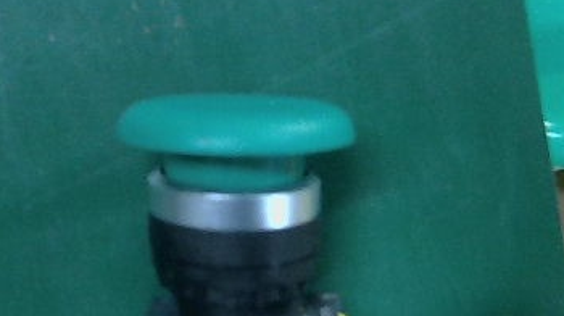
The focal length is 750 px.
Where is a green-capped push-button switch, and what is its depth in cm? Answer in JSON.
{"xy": [229, 142], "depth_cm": 11.0}
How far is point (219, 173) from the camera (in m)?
0.113
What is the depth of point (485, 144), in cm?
13.8
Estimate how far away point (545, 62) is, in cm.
20.3
